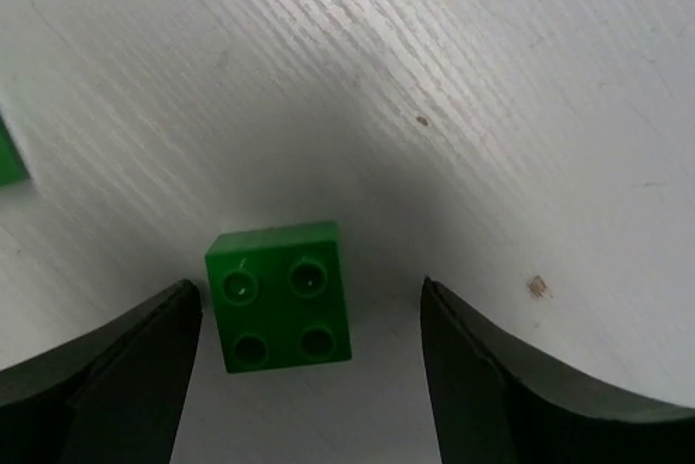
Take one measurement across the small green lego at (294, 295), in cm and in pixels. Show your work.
Actual size: about 3.1 cm
Edge pixels: (213, 306), (342, 290)
Size in pixels = sqrt((342 - 213)^2 + (306 - 290)^2) = 130 px
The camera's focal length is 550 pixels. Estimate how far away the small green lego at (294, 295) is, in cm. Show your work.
Depth = focal length * actual size / size in pixels = 550 * 3.1 / 130 = 13.1 cm
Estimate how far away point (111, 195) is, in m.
0.144
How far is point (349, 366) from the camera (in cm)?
15.7
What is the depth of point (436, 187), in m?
0.144
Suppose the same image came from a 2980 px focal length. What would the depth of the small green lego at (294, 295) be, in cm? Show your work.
Depth = focal length * actual size / size in pixels = 2980 * 3.1 / 130 = 71.1 cm
